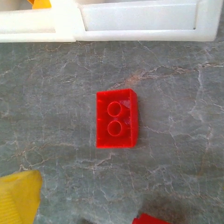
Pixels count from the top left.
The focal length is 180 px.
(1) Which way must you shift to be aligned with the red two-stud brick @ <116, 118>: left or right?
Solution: Left!
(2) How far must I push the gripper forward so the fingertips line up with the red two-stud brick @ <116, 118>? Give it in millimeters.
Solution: Something like 68 mm.
